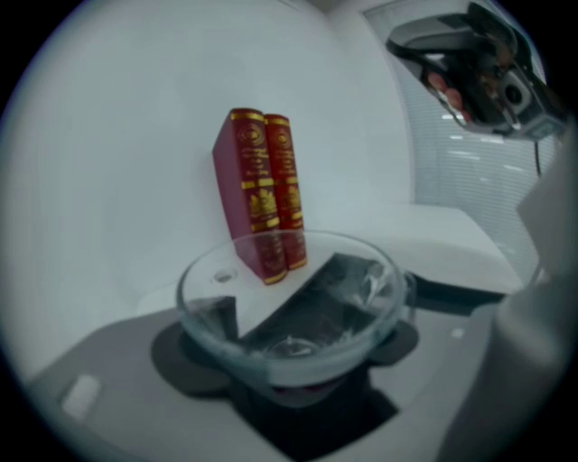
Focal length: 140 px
the spot at pixel [210, 139] z distance from camera:
10 inches
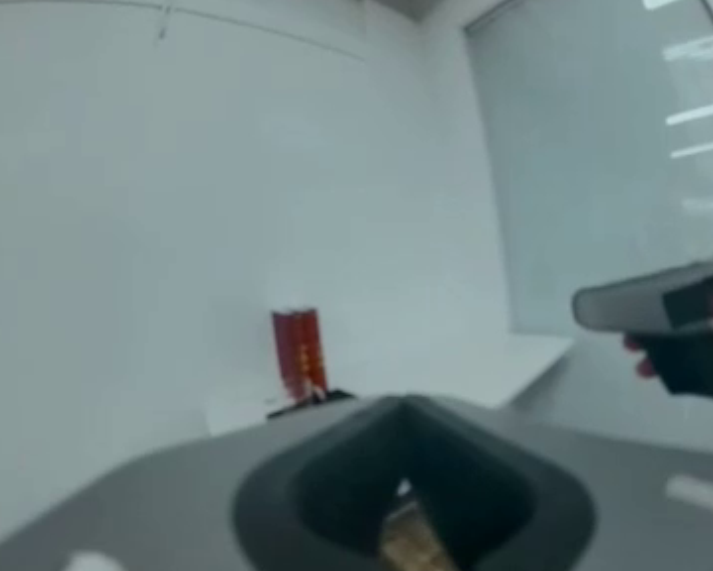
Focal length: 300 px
the books located at [296, 353] z distance from camera:
34 inches
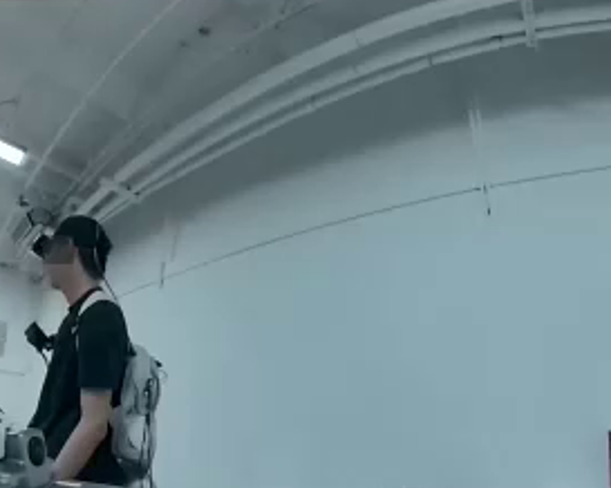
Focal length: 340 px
the spot at pixel [171, 345] z distance from camera:
92 inches
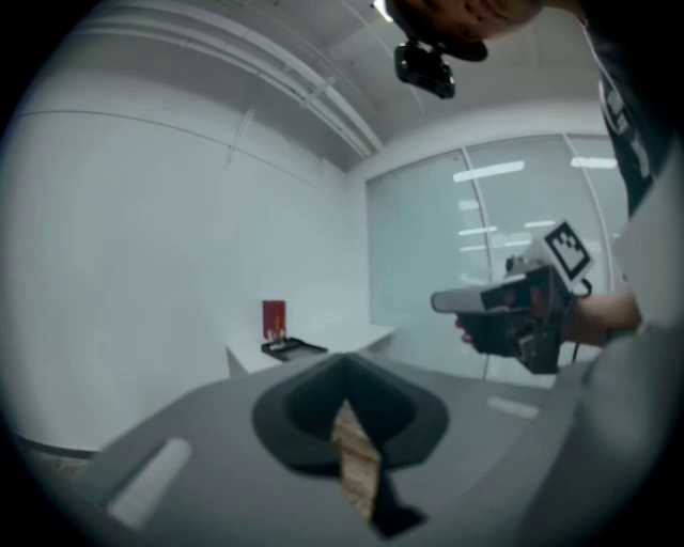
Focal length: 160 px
the tray located at [294, 347] z distance from camera:
33 inches
